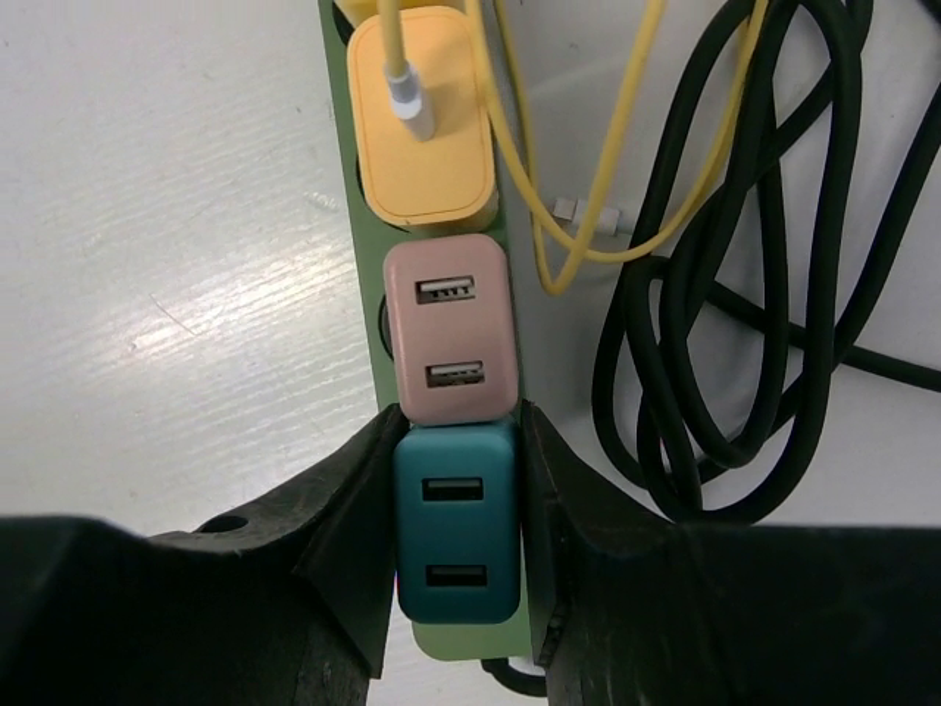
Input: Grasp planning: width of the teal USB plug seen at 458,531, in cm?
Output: 2.5 cm
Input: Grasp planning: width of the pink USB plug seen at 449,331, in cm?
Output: 2.5 cm
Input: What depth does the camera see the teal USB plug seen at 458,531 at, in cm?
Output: 11.5 cm
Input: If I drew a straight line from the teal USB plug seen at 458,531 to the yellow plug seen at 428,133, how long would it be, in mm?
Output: 77 mm
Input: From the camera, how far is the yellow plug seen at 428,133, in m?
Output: 0.107 m
